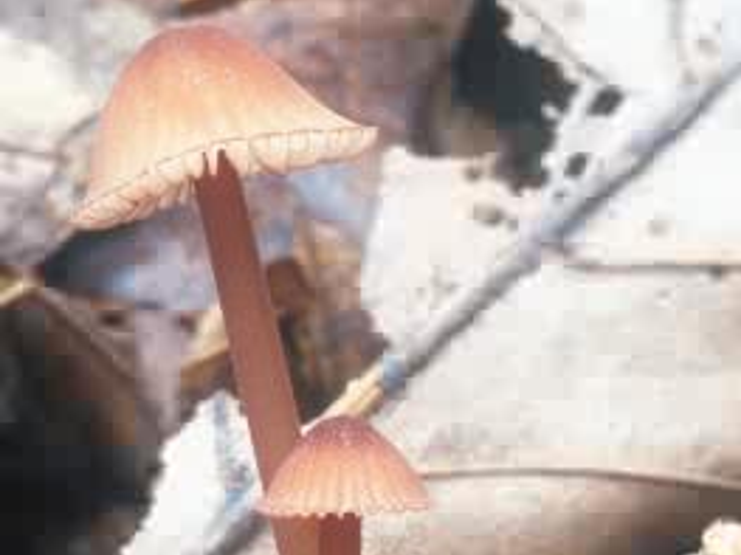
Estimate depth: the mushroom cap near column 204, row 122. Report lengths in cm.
Depth: 13.9 cm.
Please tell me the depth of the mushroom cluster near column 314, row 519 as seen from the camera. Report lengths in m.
It's 0.151 m away.
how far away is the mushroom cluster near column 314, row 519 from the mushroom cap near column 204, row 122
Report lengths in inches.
They're about 0.9 in apart.
